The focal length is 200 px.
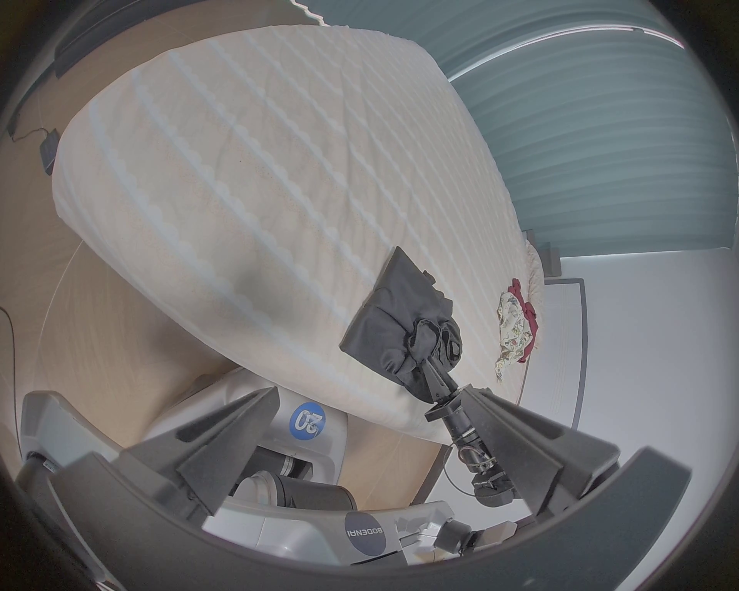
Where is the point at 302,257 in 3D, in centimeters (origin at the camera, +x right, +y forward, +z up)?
(-8.7, 25.4, 5.0)

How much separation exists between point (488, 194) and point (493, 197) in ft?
0.262

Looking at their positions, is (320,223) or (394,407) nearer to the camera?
(320,223)

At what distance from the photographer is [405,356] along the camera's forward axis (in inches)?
13.68

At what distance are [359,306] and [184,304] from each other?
0.231 m

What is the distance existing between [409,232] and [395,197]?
74 millimetres

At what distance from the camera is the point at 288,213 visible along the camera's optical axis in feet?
0.792

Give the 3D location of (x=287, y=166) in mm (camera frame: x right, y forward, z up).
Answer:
(-113, 238, 180)

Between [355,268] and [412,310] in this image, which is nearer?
[355,268]

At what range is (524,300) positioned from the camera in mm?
1094

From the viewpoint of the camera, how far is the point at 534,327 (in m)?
0.855

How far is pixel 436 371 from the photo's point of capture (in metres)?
0.342

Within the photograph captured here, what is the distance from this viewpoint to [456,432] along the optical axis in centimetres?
28.0

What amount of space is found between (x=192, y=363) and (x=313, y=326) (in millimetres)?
473

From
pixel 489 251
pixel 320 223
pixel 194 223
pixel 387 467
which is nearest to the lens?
pixel 194 223

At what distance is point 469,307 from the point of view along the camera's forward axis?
0.563m

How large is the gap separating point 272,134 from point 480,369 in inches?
32.58

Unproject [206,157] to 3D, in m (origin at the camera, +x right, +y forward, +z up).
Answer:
(-0.197, 0.170, 0.168)

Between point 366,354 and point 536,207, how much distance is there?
192.2cm

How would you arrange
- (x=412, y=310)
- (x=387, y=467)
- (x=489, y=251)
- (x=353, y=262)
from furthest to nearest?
(x=387, y=467) > (x=489, y=251) > (x=412, y=310) > (x=353, y=262)

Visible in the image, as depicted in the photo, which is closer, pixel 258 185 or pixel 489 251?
pixel 258 185

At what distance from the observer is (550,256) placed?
5.004 feet

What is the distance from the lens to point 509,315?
0.739m
